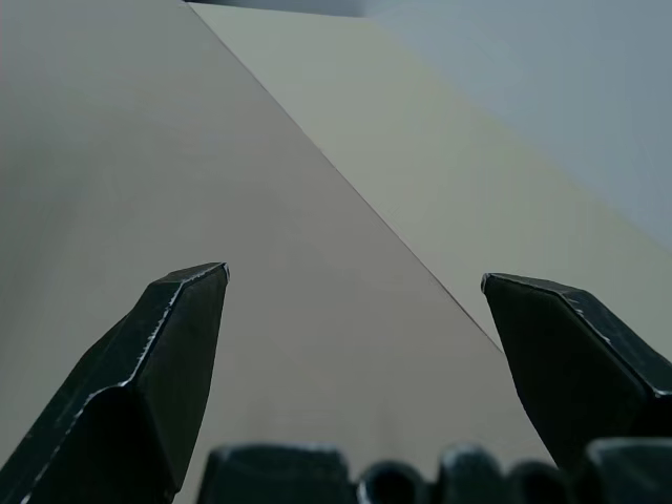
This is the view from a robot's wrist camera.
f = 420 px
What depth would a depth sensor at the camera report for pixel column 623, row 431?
Around 2.4 in.
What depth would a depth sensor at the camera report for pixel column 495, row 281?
Around 3.8 in.
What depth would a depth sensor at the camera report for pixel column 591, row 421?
Around 2.6 in.
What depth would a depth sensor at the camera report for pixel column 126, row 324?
Around 2.6 in.
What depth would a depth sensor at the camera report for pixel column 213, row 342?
Around 3.6 in.
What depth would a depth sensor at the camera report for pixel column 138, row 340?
Around 2.4 in.
